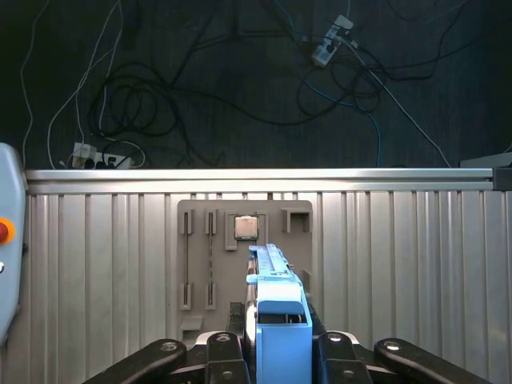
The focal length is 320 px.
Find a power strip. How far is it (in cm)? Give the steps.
Position in the image: (324, 52)
Edges: (316, 64), (347, 19)
Span in pixels = √((347 - 316)² + (64 - 19)²) = 55 px
True span ≈ 23.5 cm
Distance = focal length × true span / span in pixels = 320 × 23.5 / 55 = 136.7 cm
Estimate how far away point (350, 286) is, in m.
0.501
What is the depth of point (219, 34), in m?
1.296
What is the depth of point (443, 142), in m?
1.336
